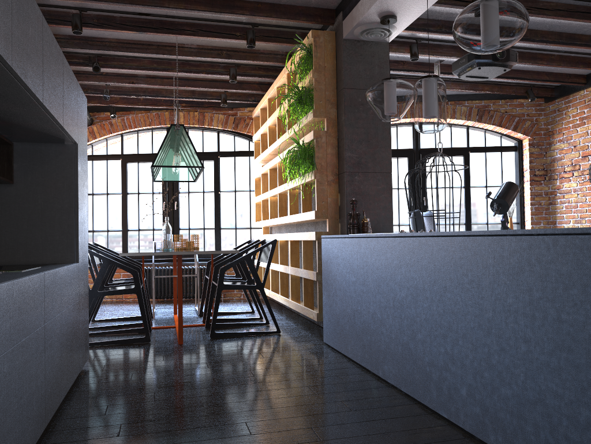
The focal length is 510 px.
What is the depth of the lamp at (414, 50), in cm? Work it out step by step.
Edges: (413, 42), (414, 61)
True span ≈ 19.0 cm
Span in the image = √((414 − 413)² + (61 − 42)²) = 19 px
Distance from the camera = focal length × true span ÷ span in the image = 510 × 19.0 ÷ 19 = 510.0 cm
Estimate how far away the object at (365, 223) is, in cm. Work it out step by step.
Edges: (363, 210), (363, 233)
True span ≈ 17.9 cm
Span in the image = 233 − 210 = 23 px
Distance from the camera = focal length × true span ÷ span in the image = 510 × 17.9 ÷ 23 = 396.9 cm
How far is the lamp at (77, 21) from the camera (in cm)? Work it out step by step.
Edges: (76, 12), (77, 35)
True span ≈ 18.7 cm
Span in the image = √((77 − 76)² + (35 − 12)²) = 23 px
Distance from the camera = focal length × true span ÷ span in the image = 510 × 18.7 ÷ 23 = 414.7 cm
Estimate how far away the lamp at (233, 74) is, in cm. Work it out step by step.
Edges: (233, 66), (233, 83)
True span ≈ 18.7 cm
Span in the image = 83 − 66 = 17 px
Distance from the camera = focal length × true span ÷ span in the image = 510 × 18.7 ÷ 17 = 561.0 cm
